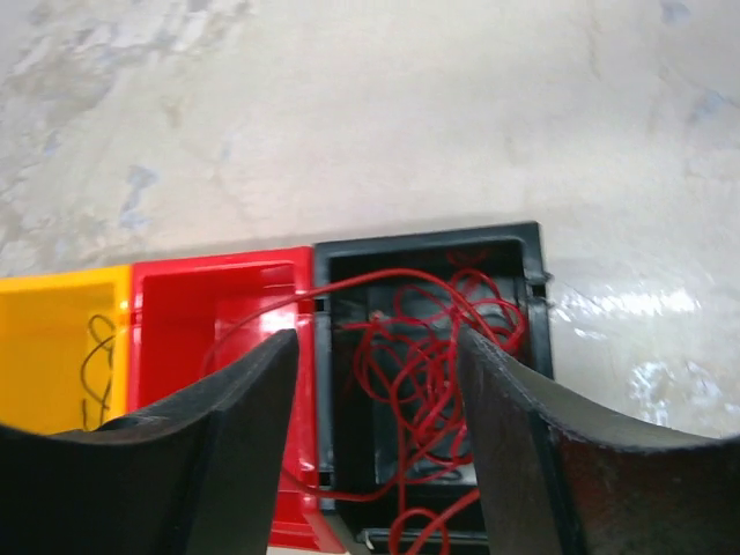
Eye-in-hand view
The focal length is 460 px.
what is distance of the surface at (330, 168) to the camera Maybe 342 millimeters.
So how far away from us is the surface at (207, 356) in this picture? It's roughly 328 millimeters from the lens.
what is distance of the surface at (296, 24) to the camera About 369 millimeters.
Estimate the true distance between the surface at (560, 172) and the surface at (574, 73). They're about 71 millimeters apart.
